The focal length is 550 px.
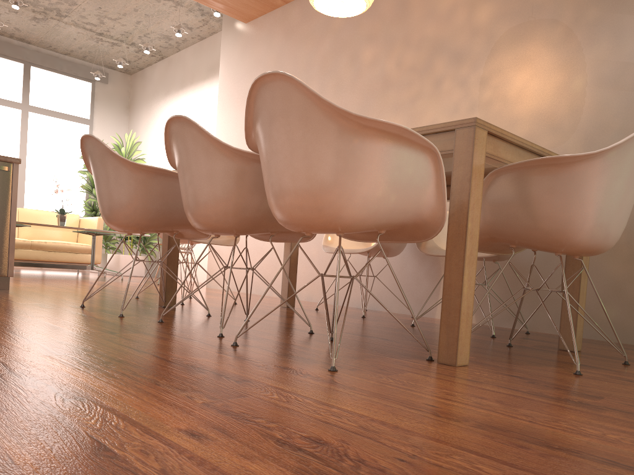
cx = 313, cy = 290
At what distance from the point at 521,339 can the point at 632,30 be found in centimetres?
182

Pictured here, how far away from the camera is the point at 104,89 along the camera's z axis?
910 cm

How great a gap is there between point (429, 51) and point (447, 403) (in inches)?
135

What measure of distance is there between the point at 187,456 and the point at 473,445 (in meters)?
0.49

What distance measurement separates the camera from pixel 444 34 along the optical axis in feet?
12.8

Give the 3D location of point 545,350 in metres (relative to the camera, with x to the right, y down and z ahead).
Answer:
(1.02, 0.27, 2.40)

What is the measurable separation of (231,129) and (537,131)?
342cm

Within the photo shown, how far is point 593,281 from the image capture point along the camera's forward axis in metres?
3.11

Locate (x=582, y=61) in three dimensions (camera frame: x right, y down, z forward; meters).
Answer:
(1.57, -1.34, 3.19)

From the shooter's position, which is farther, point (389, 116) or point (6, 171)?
point (389, 116)

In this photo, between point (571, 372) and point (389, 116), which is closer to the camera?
point (571, 372)

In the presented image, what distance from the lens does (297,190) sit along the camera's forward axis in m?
1.68

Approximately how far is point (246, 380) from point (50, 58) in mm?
8961

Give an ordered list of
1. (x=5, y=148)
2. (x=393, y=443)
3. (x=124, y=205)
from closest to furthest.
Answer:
(x=393, y=443)
(x=124, y=205)
(x=5, y=148)

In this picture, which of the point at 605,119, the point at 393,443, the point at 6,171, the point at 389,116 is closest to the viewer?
the point at 393,443

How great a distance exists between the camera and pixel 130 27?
7427mm

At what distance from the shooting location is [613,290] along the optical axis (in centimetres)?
304

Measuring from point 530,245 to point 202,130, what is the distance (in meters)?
1.32

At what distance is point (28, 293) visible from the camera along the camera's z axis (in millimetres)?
3573

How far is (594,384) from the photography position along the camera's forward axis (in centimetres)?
164

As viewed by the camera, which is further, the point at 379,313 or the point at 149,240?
the point at 149,240

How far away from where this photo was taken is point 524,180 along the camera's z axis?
1922mm

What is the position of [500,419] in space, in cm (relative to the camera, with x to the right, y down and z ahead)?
(39, 27, 114)
